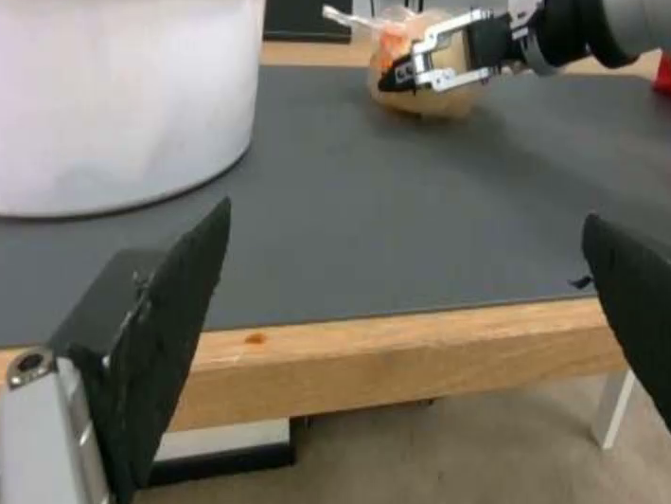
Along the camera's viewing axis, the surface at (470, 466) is 110.9 centimetres out.
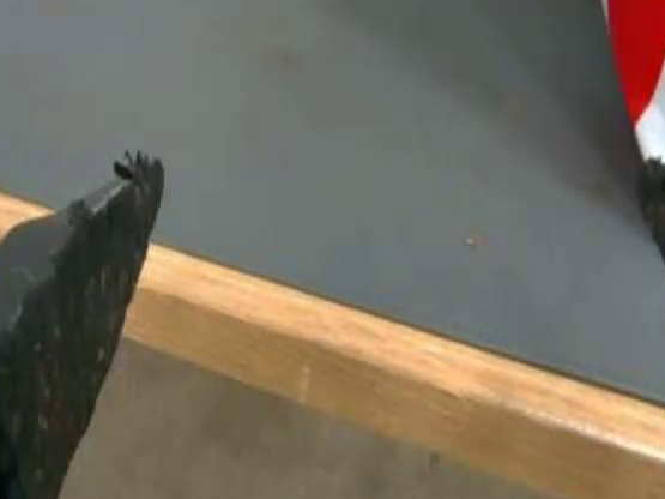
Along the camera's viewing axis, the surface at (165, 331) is 22.1 centimetres out.
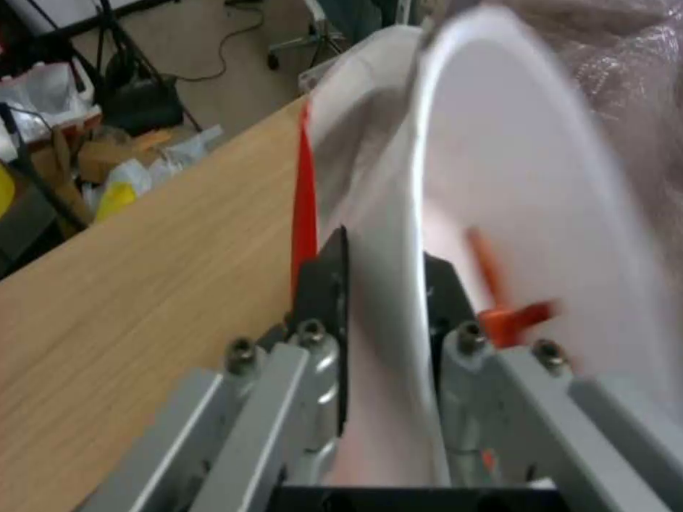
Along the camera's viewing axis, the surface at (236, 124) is 174.2 centimetres out.
